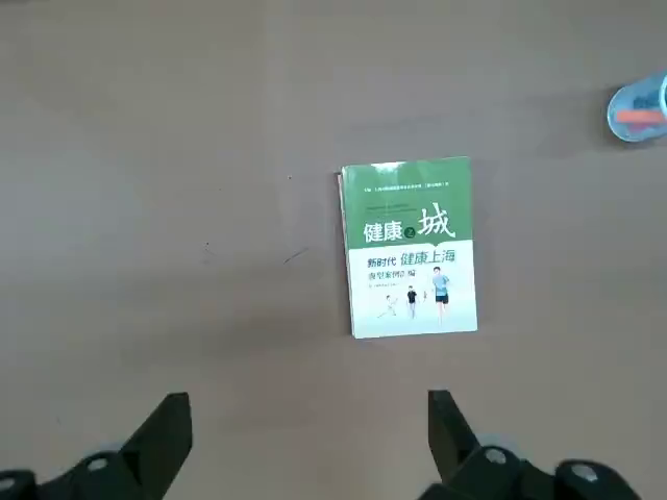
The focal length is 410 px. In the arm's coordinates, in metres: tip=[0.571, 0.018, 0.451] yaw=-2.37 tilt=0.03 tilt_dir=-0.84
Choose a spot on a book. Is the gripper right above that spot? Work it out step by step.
Book: pixel (406, 210)
Where the gripper would land: (329, 264)
Gap right in the picture ≈ 0.106 m
Gap up in the picture ≈ 0.077 m
Picture right, in the arm's axes = (cos(yaw), sin(yaw)) = (cos(-2.37), sin(-2.37)) = (-0.717, -0.697)
Picture up, in the arm's axes = (-sin(yaw), cos(yaw)) = (0.697, -0.717)
Move = gap right × picture right + gap up × picture up = 0.106 × (-0.717, -0.697) + 0.077 × (0.697, -0.717) = (-0.022, -0.129) m
Target = tip + move = (0.571, 0.018) + (-0.022, -0.129) = (0.549, -0.111) m
Distance to move = √((-0.022)² + (-0.129)²) = 0.131 m
Lined up (within 0.02 m)? 0.131 ≥ 0.02, so no
